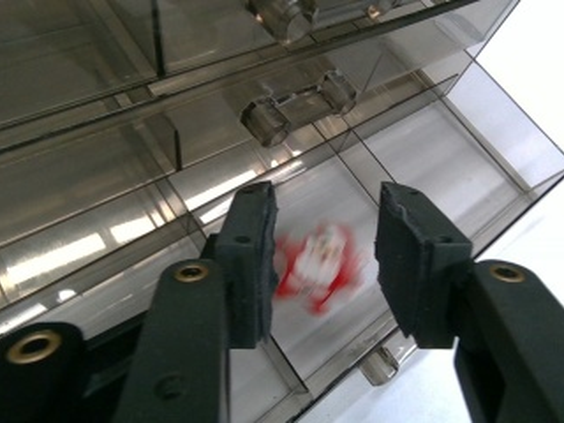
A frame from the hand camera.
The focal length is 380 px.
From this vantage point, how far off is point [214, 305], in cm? About 6.3 cm from the camera.
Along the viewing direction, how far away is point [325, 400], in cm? About 12.3 cm.
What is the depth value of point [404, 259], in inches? That's 3.4 in.
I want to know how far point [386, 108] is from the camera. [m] Estimated at 0.178 m.
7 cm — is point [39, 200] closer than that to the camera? No.
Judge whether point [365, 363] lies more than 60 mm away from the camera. Yes.
